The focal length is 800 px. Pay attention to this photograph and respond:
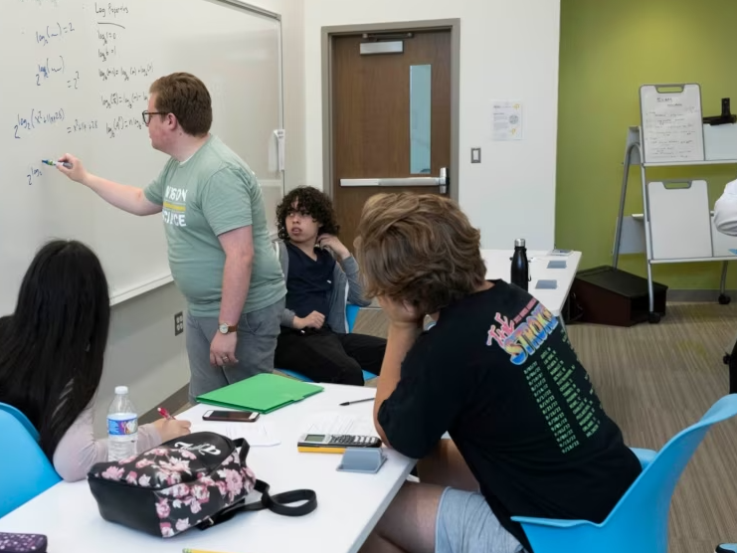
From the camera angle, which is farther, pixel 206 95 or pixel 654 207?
pixel 654 207

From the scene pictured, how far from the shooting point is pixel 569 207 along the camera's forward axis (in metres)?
6.32

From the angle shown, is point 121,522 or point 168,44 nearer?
point 121,522

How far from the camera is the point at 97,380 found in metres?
1.64

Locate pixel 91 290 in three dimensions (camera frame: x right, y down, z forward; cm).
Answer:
(-57, 3, 165)

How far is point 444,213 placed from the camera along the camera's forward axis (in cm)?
160

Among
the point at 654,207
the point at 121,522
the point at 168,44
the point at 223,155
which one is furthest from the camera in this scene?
the point at 654,207

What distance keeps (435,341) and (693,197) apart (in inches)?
188

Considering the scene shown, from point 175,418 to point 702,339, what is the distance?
419cm

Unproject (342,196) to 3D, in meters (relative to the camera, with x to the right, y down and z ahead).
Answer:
(-0.19, -0.60, 6.03)

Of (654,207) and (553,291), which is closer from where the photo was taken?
(553,291)

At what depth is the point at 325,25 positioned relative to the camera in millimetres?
5737

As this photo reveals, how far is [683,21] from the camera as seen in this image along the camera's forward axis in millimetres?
5866

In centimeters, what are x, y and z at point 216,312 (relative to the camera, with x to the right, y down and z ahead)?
(-51, 12, 267)

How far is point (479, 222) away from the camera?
574 centimetres

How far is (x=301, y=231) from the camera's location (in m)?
3.18

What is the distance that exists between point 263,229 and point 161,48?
1.40 metres

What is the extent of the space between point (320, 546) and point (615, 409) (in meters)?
2.90

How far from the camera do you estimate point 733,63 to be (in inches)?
230

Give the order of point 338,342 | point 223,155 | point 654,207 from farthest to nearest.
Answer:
point 654,207 → point 338,342 → point 223,155

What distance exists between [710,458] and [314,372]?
1.68 meters

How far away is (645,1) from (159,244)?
4.16 meters

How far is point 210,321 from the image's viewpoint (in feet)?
8.81
